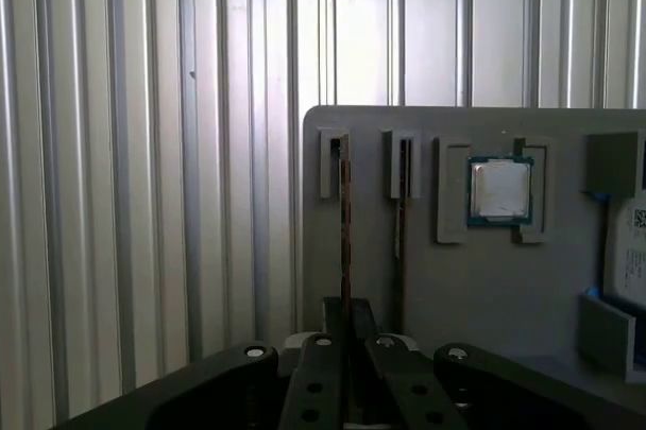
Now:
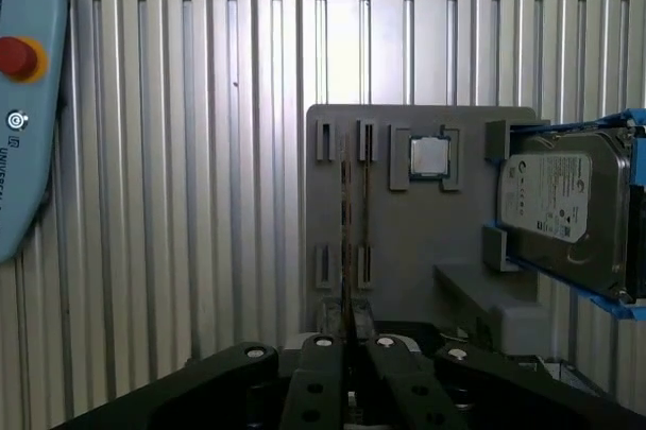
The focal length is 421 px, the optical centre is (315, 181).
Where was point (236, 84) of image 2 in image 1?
[193, 74]
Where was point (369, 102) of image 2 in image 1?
[401, 98]
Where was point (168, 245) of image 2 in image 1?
[86, 325]
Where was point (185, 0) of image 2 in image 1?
out of view
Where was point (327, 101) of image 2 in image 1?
[336, 97]
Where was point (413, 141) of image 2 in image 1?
[475, 166]
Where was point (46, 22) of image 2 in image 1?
out of view
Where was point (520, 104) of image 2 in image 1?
[636, 106]
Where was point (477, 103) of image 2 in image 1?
[570, 104]
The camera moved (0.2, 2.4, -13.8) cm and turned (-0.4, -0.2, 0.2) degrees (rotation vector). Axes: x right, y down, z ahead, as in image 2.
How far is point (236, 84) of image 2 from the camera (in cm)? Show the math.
Match in image 1: (193, 74)
Lens distortion: small
Without the rotation = (193, 74) rotated by (0.4, 0.2, -0.2) degrees = (194, 71)
Shift in x = 194 - 236 = -42 px
Pixels from centre = 194 - 315 = -121 px
Depth = (focal length * move right - pixels from centre * move ahead) / shift = (421 * 0.2 - (-121) * (-13.8)) / (-42) = (84.2 - 1669.8) / (-42) = -1585.6 / (-42) = 37.8 cm
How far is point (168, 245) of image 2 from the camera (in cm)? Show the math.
Match in image 1: (86, 325)
Lens distortion: small
Without the rotation = (86, 325) rotated by (0.4, 0.2, -0.2) degrees = (89, 322)
Shift in x = 89 - 168 = -79 px
Pixels from centre = 89 - 315 = -226 px
Depth = (focal length * move right - pixels from centre * move ahead) / shift = (421 * 0.2 - (-226) * (-13.8)) / (-79) = (84.2 - 3118.8) / (-79) = -3034.6 / (-79) = 38.4 cm
